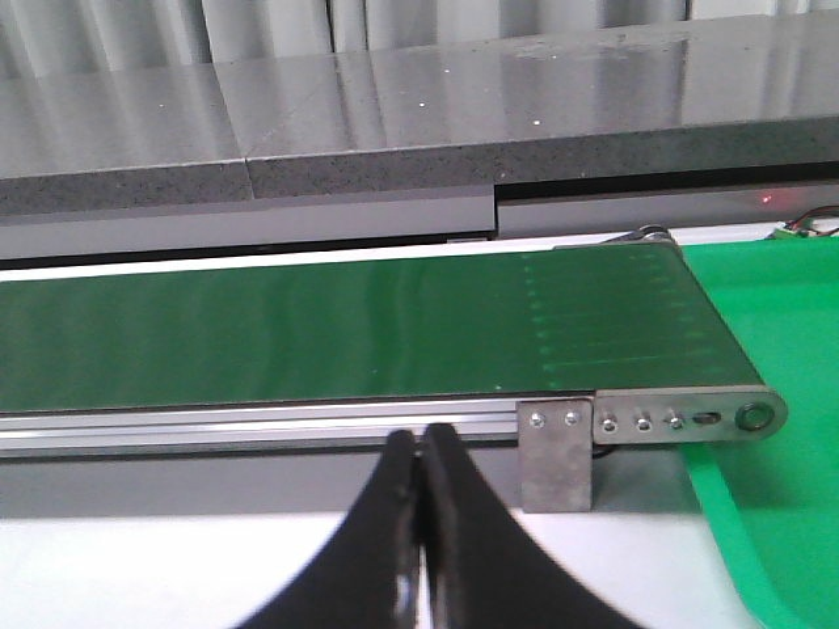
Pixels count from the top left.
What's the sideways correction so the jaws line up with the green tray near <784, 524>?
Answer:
Approximately 171 millimeters right.
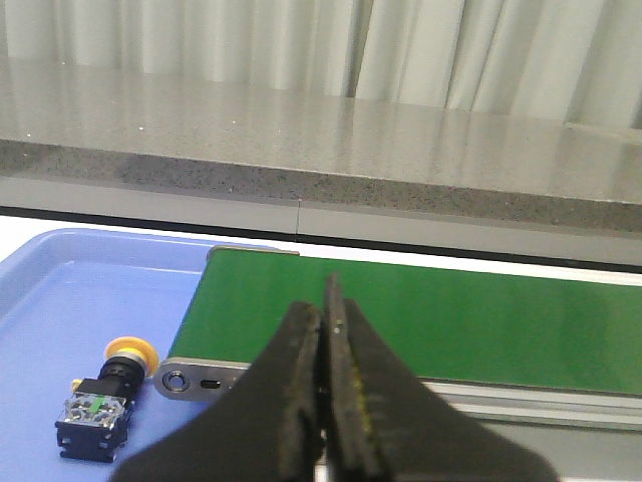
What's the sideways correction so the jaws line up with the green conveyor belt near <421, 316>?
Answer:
Approximately 77 millimeters right.
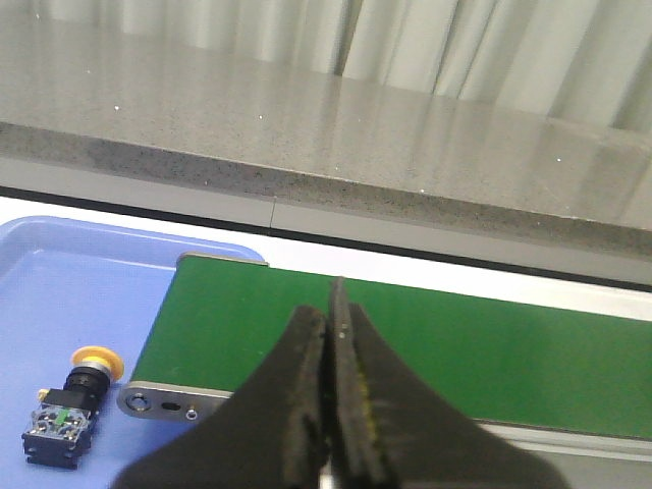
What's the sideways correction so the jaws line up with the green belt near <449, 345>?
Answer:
Approximately 101 millimeters right.
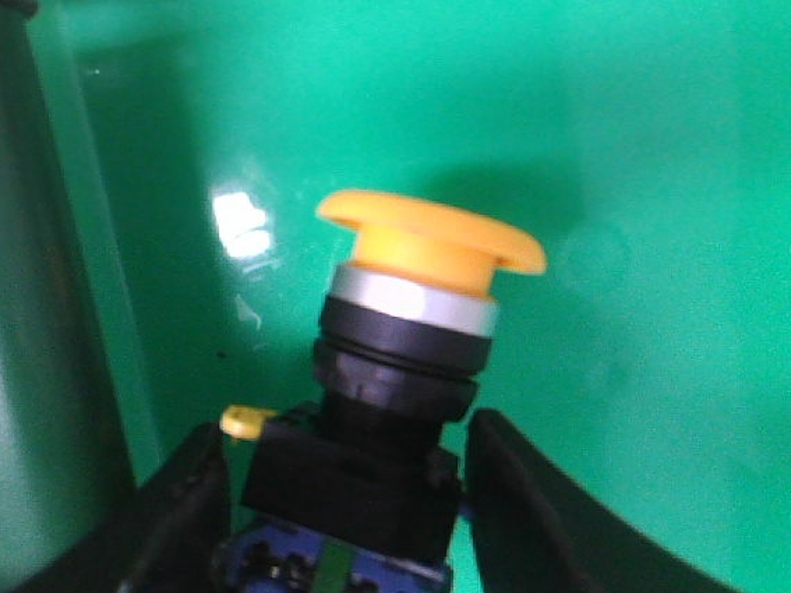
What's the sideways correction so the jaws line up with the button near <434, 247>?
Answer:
Approximately 12 millimeters right.
